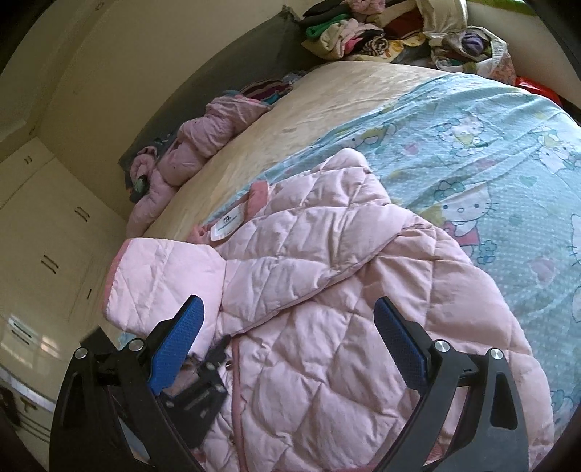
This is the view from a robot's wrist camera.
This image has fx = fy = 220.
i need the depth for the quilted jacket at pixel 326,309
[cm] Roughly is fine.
around 21cm
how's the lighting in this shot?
bright and fairly even
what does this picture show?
two black grippers at a bed where a light pink quilted jacket is laid out, with a heap of clothes in the background.
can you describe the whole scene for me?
a pale pink quilted jacket is spread out on a bed with a blue cartoon-patterned sheet, and black gripper fingers reach in from the bottom, with one sleeve by the left gripper. more clothes are piled up at the far side of the bed, along with a puffy pink item. there are white cabinets with dark handles off to the left.
